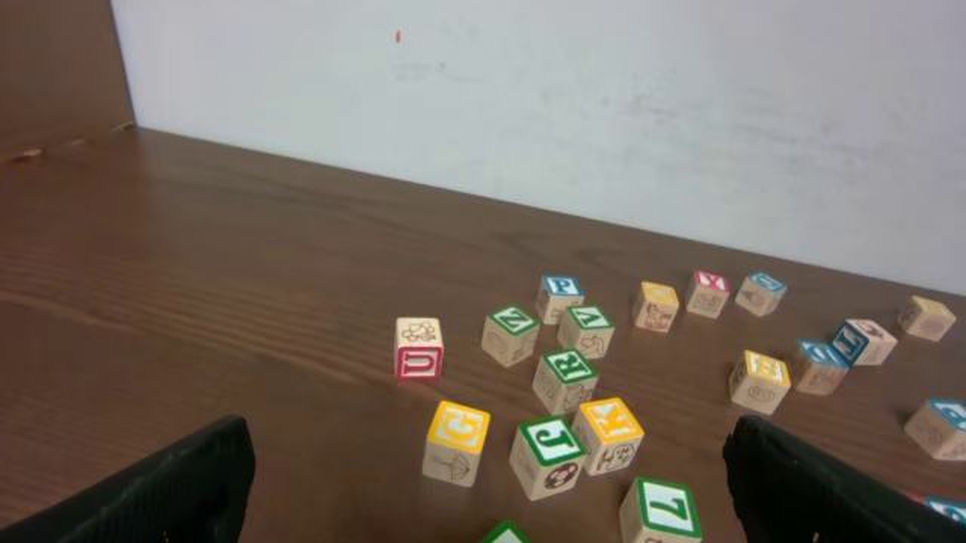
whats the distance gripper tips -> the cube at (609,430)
210mm

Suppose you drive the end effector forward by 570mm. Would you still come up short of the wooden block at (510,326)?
no

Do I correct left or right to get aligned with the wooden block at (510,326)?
right

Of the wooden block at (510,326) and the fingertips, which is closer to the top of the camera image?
the wooden block at (510,326)

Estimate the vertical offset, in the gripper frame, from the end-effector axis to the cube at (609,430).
down 135mm

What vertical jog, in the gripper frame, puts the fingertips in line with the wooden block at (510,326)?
down 118mm

